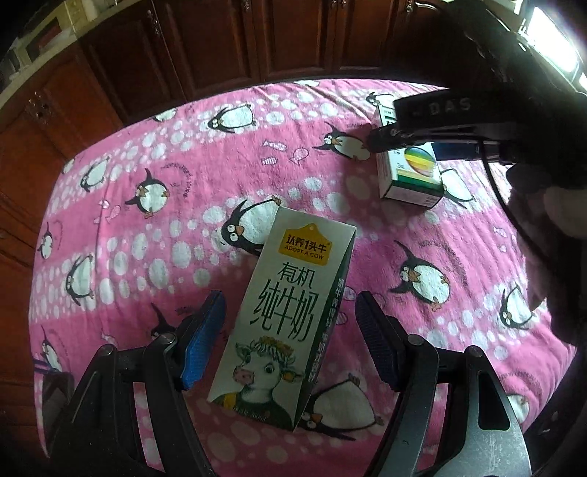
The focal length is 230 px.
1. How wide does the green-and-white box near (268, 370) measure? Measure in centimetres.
Roughly 4.7 cm
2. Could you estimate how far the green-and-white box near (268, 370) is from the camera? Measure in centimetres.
Roughly 9.7 cm
